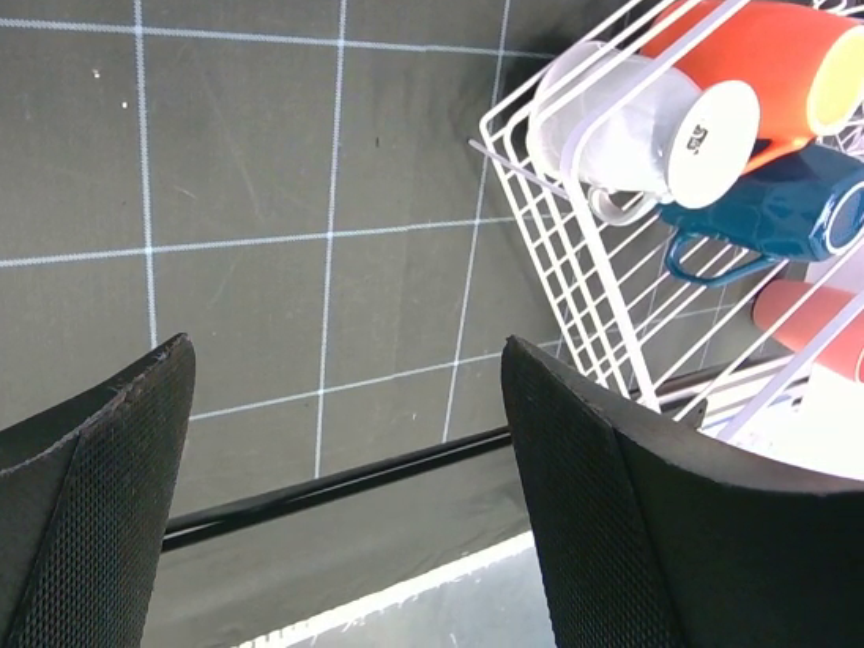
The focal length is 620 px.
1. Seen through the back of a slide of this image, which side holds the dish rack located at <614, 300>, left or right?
left
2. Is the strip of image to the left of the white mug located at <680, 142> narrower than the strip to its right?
no
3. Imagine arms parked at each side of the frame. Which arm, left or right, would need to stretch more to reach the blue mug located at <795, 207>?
left
